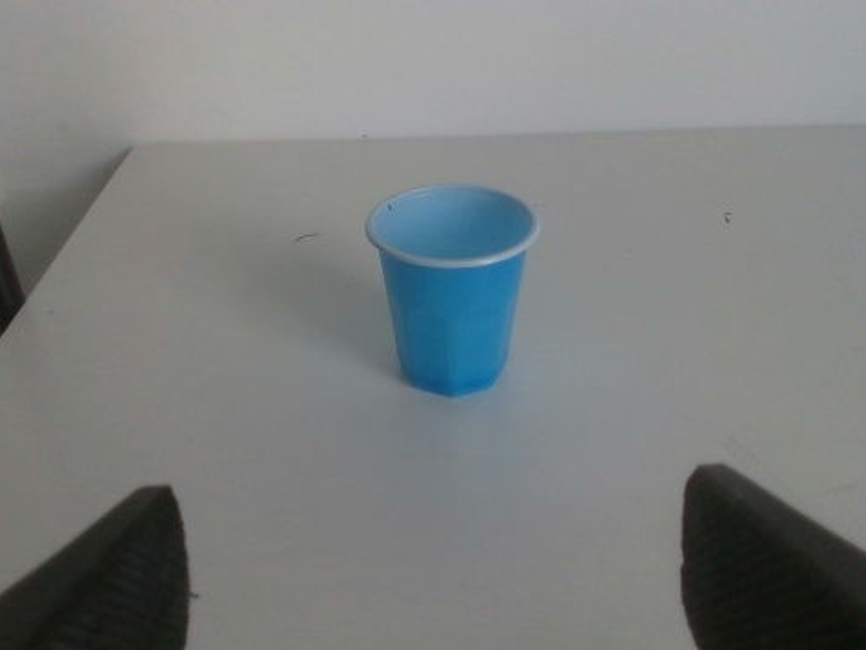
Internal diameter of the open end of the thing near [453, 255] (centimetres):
6cm
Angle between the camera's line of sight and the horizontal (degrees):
34°
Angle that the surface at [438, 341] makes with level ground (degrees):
78°
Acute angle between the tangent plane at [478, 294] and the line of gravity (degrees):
9°
